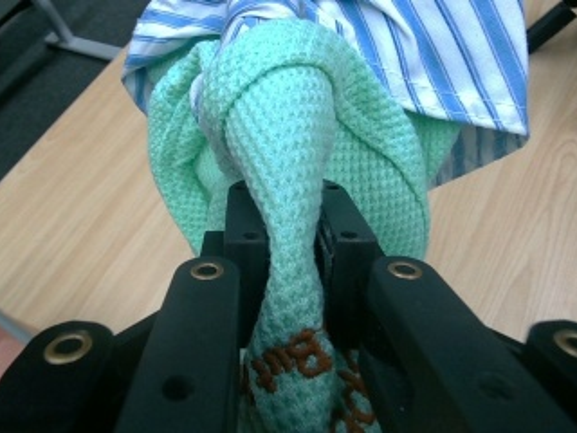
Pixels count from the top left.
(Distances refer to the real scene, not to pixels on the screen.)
**Question:** how far apart point x=549, y=20 and point x=464, y=83
**Answer:** 30.8 cm

**Question:** Can you see whether point x=549, y=20 or point x=464, y=83 is farther from the camera?
**Answer:** Point x=549, y=20

**Question:** Point x=511, y=289 is how far from point x=69, y=36?
**Answer:** 184.7 cm

**Question:** Guess how far point x=237, y=269 is from the lens.
**Answer:** 7.4 cm

**Question:** How far does point x=412, y=183 sit from point x=282, y=217?
**Answer:** 4.4 cm

**Question:** At what distance from the camera does point x=511, y=289 appear?
**Answer:** 27.8 cm

